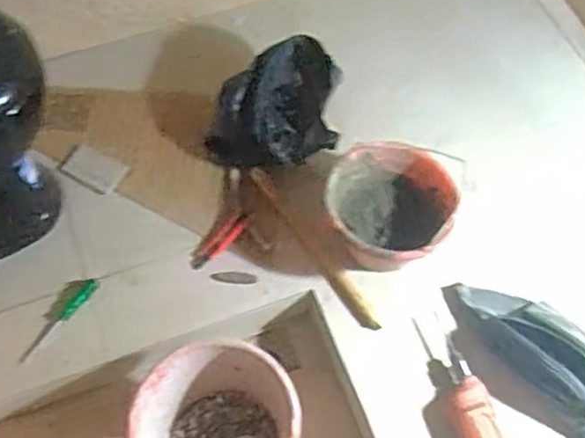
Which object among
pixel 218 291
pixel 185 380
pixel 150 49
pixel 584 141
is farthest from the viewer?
pixel 150 49

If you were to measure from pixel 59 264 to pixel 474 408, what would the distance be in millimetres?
844

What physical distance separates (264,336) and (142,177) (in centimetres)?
43.0

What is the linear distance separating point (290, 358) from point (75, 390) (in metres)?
0.43

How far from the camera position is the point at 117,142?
60.40 inches

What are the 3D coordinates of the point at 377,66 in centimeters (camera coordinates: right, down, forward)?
(21.5, -38.6, 174.4)

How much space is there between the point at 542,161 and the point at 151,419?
40.53 inches

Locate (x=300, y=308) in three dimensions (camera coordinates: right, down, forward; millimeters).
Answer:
(18, 188, 1455)

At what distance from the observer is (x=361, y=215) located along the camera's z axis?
1379 mm

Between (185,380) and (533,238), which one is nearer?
(185,380)

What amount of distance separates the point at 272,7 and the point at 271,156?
0.54m

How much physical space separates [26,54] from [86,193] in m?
0.33

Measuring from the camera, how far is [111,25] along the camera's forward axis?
1.74 meters

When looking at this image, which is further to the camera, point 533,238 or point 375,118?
point 375,118

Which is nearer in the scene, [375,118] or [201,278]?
[201,278]

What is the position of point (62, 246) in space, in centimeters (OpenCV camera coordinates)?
(-46.5, 5.6, 141.0)

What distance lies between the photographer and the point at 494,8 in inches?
75.53

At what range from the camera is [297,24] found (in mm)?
1837

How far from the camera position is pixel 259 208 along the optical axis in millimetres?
1424

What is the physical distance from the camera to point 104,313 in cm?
134.6

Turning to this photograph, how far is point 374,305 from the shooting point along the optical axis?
4.409 ft

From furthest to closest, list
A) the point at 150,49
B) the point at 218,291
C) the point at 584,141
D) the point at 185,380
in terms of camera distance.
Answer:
the point at 150,49 → the point at 584,141 → the point at 218,291 → the point at 185,380

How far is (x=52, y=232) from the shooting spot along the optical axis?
1.43m
